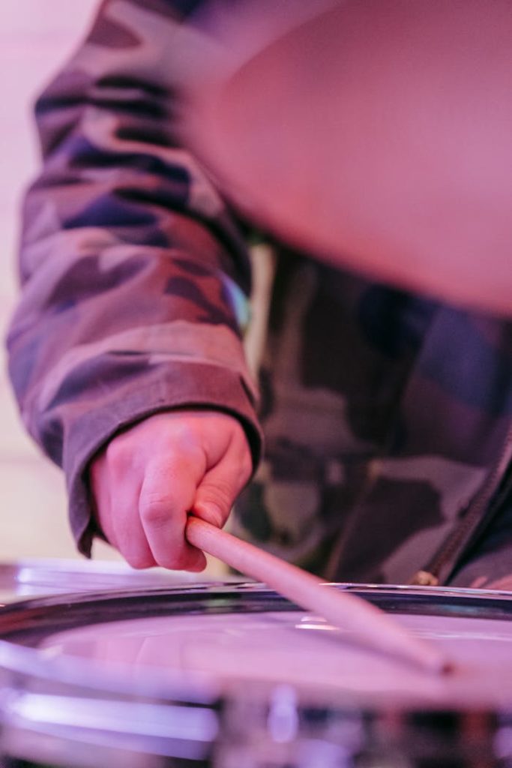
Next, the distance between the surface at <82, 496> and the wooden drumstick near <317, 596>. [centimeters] about 32.6 cm
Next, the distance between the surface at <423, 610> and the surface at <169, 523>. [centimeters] about 17.7 cm
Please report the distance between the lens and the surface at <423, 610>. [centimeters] about 95.2 cm
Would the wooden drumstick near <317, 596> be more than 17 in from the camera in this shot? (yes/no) yes
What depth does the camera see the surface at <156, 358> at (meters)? about 1.152 m
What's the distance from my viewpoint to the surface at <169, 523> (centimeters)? about 98.9 cm
